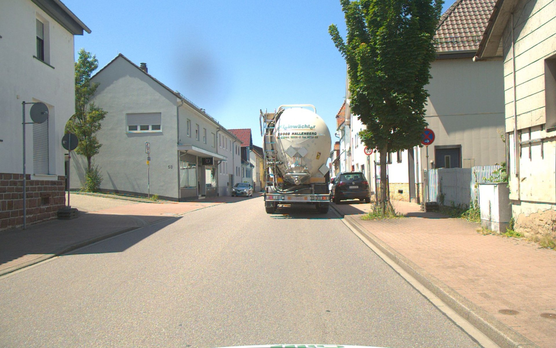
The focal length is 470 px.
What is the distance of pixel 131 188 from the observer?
3180 cm

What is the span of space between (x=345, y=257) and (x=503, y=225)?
4.02 m

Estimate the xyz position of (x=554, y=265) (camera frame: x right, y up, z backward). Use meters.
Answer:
(3.91, -1.29, -6.73)

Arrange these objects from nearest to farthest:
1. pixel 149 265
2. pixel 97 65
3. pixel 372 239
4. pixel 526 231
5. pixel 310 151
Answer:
pixel 149 265 < pixel 526 231 < pixel 372 239 < pixel 310 151 < pixel 97 65

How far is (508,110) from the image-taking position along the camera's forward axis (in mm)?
9956

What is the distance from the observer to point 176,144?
31.8 metres

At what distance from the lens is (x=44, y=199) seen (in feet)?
52.1

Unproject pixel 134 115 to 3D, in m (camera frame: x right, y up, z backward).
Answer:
(-10.12, 3.60, -32.00)

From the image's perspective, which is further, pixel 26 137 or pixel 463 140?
pixel 463 140

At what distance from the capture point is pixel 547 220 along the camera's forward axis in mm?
8641

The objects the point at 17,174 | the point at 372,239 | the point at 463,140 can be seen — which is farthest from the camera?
the point at 463,140

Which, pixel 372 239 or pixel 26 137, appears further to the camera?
pixel 26 137

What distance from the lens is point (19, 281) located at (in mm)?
7414

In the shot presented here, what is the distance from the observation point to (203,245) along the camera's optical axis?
33.5 feet

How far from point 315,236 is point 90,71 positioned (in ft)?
80.7

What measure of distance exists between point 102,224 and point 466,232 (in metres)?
11.4

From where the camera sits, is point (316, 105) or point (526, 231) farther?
point (316, 105)

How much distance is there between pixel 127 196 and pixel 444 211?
68.6 ft

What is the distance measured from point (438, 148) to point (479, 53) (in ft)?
35.5

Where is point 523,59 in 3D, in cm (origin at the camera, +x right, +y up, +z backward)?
(478, 212, -929)

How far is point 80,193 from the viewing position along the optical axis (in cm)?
2837

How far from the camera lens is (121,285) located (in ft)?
22.2

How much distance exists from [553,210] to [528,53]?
2.96 meters
